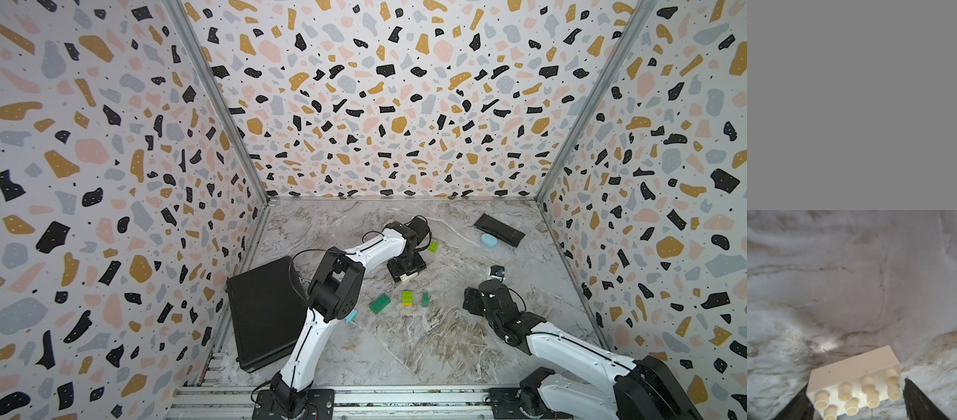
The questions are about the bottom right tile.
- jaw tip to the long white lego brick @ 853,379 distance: 0.028 meters
